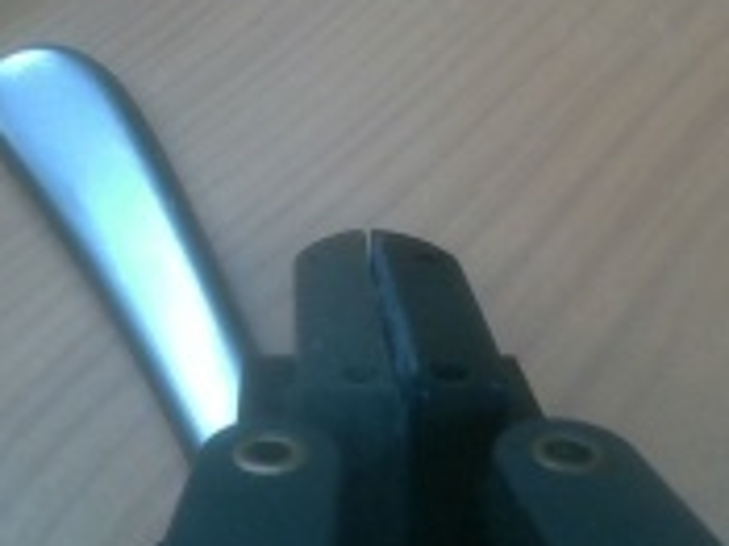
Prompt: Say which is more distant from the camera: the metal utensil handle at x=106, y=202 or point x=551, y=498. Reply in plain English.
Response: Of the metal utensil handle at x=106, y=202 and point x=551, y=498, the one with the larger depth is the metal utensil handle at x=106, y=202.

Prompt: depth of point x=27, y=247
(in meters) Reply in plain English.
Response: Point x=27, y=247 has a depth from the camera of 0.114 m.

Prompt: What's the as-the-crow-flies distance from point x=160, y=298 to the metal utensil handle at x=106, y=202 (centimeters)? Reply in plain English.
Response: The actual distance between point x=160, y=298 and the metal utensil handle at x=106, y=202 is close to 1.5 cm.

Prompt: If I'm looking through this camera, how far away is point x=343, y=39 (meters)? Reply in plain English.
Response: The depth of point x=343, y=39 is 0.129 m.

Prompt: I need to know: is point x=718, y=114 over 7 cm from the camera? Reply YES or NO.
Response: YES

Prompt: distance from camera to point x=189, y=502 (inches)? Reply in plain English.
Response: Point x=189, y=502 sits 2.6 in from the camera.

